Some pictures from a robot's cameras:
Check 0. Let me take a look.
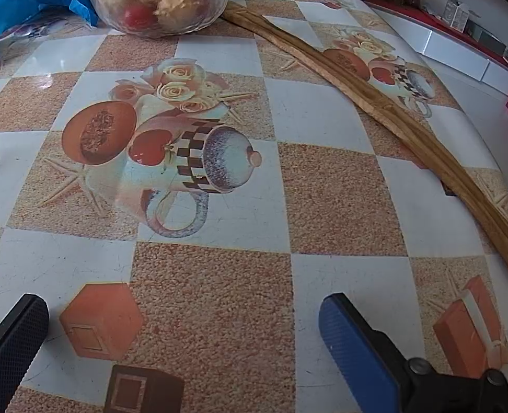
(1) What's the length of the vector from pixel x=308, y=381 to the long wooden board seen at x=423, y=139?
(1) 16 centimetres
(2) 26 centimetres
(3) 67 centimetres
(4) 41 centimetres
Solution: 1
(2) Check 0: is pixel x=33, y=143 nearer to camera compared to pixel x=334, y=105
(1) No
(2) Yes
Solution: 2
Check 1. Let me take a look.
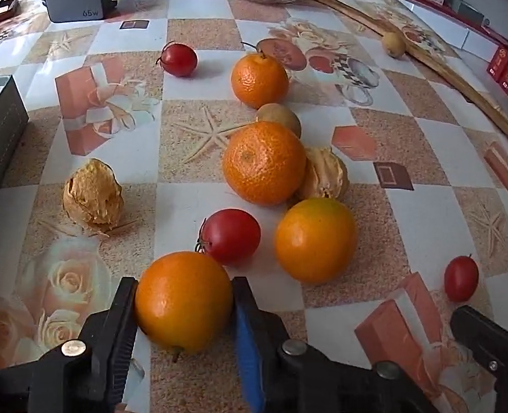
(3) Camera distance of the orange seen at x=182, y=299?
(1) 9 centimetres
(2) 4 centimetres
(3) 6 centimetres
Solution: 1
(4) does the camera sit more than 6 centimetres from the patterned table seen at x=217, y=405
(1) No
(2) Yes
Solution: 2
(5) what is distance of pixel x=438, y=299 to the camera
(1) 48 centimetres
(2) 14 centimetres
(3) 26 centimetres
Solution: 2
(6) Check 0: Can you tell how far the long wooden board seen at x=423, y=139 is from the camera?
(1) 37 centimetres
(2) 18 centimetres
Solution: 2
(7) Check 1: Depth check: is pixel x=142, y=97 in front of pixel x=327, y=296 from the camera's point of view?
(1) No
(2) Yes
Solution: 1
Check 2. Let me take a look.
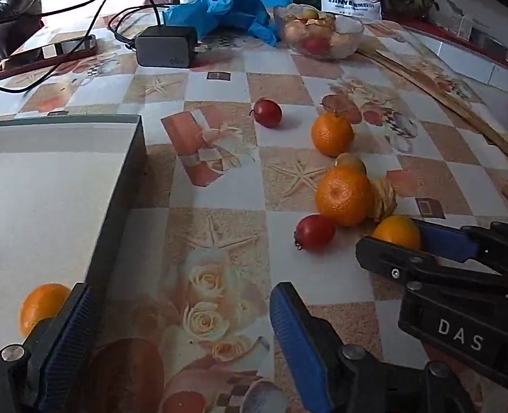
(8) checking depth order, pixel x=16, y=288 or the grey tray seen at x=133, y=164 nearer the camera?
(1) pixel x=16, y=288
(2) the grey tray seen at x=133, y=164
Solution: 1
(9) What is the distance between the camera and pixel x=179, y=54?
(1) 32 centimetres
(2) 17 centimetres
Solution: 1
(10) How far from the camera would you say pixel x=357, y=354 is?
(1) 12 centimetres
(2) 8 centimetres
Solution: 2
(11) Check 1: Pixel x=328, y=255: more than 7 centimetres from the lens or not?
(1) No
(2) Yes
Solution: 2
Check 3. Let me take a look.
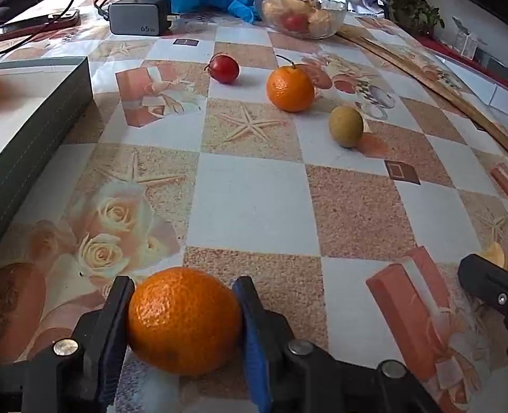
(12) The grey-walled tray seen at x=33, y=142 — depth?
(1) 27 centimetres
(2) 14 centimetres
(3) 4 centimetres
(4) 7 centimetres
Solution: 2
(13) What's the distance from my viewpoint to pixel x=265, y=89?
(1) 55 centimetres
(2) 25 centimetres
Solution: 2
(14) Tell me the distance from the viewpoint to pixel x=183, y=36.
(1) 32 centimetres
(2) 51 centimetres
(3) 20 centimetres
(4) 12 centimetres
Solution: 1
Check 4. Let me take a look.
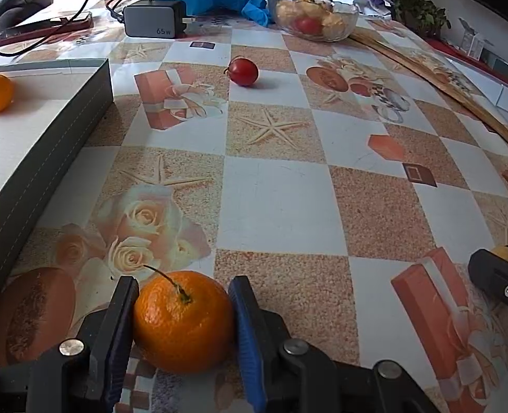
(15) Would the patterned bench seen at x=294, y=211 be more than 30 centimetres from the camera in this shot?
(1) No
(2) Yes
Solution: 1
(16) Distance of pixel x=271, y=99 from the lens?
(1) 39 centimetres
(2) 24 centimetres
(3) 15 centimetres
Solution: 2
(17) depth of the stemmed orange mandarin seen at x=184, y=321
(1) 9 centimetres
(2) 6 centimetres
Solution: 1
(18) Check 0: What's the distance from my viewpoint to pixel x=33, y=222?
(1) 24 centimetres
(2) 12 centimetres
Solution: 2
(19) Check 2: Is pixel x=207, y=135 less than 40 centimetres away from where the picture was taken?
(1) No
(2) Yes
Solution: 2
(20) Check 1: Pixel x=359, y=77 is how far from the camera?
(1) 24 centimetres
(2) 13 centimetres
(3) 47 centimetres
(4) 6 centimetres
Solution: 1
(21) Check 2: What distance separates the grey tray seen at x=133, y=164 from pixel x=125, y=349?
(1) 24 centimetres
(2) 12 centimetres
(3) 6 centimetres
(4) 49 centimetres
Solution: 2
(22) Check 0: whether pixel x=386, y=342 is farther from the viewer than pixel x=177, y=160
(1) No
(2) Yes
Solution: 1
